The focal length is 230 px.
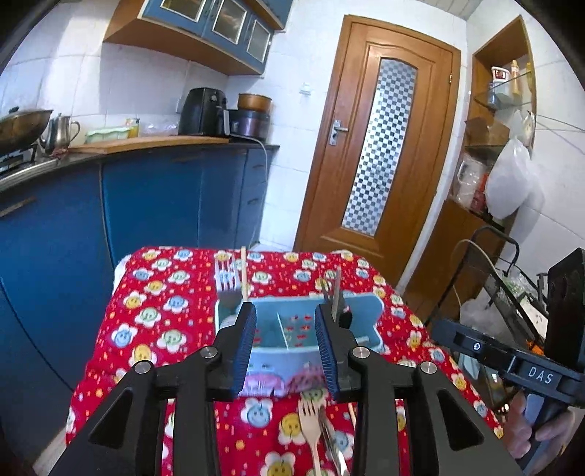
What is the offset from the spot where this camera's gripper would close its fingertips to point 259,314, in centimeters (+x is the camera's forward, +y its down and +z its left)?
(10.4, 3.3, 3.0)

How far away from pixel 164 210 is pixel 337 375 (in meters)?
0.823

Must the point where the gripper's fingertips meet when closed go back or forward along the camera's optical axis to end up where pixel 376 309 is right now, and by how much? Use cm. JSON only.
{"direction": "forward", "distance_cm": 13.2}

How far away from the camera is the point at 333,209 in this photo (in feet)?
5.058

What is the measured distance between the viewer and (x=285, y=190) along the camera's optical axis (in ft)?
5.234

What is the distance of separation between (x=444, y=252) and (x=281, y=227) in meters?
1.161

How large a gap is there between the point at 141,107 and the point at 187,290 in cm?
110.7

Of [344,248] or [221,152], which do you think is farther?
[344,248]

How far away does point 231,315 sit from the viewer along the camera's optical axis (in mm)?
221

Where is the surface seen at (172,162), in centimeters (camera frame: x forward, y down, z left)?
(66.8, -30.8, 40.0)

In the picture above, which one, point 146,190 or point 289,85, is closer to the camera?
point 146,190

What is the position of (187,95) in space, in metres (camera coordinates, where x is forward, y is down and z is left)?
(1.068, -0.980, 0.634)

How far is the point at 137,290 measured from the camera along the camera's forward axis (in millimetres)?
318

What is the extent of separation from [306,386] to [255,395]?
6.2 centimetres

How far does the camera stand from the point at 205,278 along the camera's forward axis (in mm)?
398

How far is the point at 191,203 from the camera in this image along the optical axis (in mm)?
865

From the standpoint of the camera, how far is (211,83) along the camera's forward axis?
1.206m

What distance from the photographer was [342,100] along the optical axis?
1211mm

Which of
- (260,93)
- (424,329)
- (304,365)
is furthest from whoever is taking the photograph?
(260,93)

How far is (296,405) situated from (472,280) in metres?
0.839

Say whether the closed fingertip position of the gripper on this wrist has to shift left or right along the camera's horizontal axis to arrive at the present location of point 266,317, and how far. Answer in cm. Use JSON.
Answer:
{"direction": "left", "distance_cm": 2.3}

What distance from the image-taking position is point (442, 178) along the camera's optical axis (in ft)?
3.921

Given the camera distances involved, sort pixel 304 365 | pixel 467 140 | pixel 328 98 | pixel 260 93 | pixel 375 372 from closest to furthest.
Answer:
1. pixel 375 372
2. pixel 304 365
3. pixel 467 140
4. pixel 328 98
5. pixel 260 93

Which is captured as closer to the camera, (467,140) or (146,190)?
(146,190)

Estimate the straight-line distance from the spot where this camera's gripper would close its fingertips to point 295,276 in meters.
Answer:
0.334

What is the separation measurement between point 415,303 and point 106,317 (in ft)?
4.859

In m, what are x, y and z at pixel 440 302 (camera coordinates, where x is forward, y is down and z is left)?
(0.565, 0.157, -0.469)
